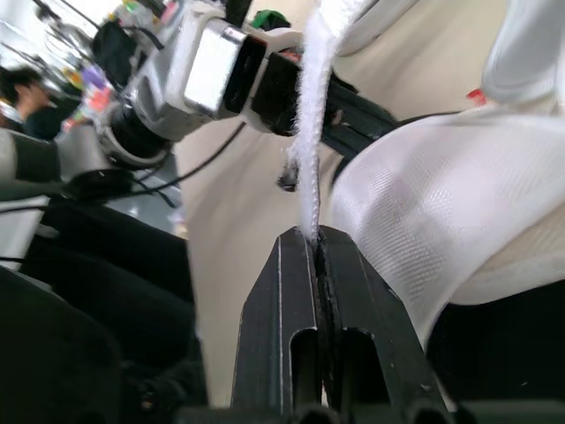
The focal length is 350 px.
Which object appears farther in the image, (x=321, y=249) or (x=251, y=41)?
(x=251, y=41)

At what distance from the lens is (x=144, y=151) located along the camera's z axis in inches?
12.39

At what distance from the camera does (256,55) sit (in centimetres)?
16.6

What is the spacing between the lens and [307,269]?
7.2 centimetres

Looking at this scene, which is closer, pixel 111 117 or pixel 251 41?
pixel 251 41

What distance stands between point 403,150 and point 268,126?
9.1 cm

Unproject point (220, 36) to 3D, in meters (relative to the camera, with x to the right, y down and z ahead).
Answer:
(-0.030, -0.083, 0.162)

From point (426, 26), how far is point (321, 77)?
0.231 m

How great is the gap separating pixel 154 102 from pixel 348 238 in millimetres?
234

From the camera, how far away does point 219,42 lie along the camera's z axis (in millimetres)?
159

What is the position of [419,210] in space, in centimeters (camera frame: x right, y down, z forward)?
(4.7, -0.1, 11.9)

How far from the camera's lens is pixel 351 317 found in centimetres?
6.1

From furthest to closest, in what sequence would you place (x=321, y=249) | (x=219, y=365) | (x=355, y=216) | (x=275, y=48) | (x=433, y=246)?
(x=219, y=365) → (x=275, y=48) → (x=355, y=216) → (x=433, y=246) → (x=321, y=249)

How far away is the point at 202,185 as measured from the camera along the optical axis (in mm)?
390

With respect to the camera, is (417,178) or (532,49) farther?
(532,49)

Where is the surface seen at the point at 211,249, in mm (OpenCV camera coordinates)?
(-67, 33, 319)

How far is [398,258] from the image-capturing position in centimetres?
11.4

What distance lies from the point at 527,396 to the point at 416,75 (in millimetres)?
198

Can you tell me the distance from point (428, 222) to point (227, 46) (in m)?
0.116

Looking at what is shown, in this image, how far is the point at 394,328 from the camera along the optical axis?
0.199 feet

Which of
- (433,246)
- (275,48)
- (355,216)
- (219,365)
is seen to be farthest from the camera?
(219,365)

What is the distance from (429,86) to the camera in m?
0.222

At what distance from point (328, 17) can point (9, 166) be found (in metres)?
0.333
